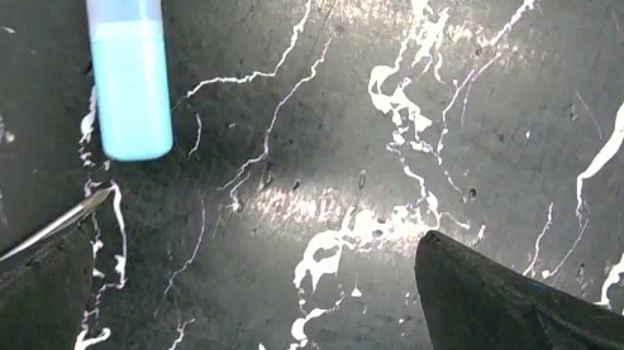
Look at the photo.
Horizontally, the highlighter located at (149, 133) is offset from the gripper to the left.
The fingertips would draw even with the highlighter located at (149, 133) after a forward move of 46 mm.
